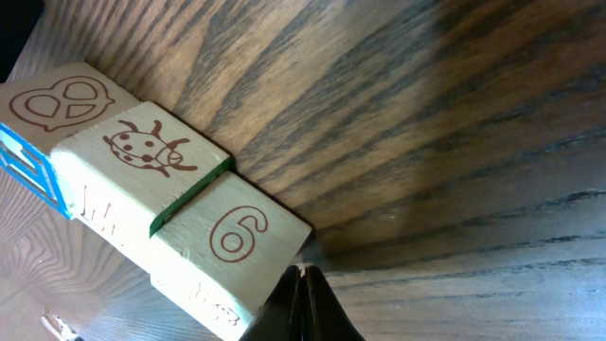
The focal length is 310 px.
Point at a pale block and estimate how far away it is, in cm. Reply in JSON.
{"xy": [225, 246], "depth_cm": 7.8}
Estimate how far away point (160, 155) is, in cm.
8.0
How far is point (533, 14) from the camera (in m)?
0.042
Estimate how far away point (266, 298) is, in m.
0.073
